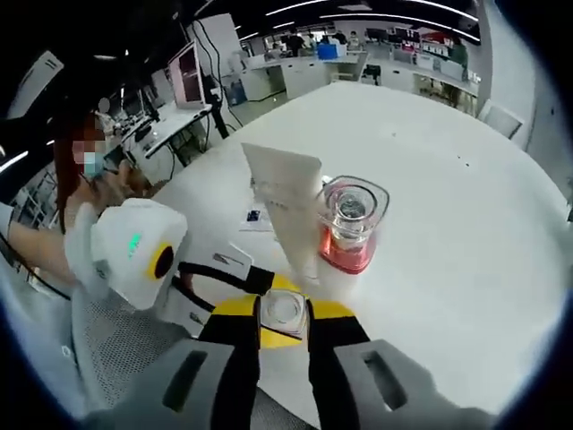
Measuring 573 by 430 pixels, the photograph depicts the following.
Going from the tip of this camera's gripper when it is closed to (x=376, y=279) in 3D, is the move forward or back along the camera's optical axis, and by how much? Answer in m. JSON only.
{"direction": "forward", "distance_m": 0.087}

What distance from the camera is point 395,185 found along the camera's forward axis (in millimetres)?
306

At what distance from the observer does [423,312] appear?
0.548 feet

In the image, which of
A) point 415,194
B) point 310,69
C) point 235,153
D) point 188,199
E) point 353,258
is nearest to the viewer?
point 353,258

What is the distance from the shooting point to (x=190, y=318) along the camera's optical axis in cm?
12.1

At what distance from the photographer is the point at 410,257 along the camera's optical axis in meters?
0.219

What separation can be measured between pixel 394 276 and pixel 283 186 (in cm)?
19.9

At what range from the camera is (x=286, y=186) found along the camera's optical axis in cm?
11.6

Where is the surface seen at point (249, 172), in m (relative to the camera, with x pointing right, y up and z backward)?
(-0.080, 0.098, -0.423)

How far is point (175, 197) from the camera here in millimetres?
435

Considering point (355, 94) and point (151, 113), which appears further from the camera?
point (151, 113)

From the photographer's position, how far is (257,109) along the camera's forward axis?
285.9cm

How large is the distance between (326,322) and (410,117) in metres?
0.681

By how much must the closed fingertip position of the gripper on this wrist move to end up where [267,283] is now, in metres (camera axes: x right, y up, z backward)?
(-0.026, -0.004, -0.027)

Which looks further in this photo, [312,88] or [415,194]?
[312,88]

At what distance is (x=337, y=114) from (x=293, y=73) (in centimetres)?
247.7

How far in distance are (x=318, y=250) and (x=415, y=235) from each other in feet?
0.675

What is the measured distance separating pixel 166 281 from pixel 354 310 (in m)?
0.204

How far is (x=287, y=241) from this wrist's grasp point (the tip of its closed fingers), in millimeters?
48

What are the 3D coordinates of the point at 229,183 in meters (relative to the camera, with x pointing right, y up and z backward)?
(-0.124, 0.072, -0.412)

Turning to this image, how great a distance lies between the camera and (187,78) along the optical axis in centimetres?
46.2

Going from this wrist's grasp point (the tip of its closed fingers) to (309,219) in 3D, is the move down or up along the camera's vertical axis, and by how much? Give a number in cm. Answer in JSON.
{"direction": "up", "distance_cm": 5.2}

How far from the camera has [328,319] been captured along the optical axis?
7.9 centimetres

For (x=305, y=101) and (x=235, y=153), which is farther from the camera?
(x=305, y=101)

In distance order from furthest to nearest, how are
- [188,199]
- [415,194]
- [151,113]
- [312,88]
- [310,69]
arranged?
[312,88] > [310,69] > [151,113] > [188,199] > [415,194]

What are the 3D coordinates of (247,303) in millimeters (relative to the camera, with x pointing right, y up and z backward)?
(-20, -49, -95)

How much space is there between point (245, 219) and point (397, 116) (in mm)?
577
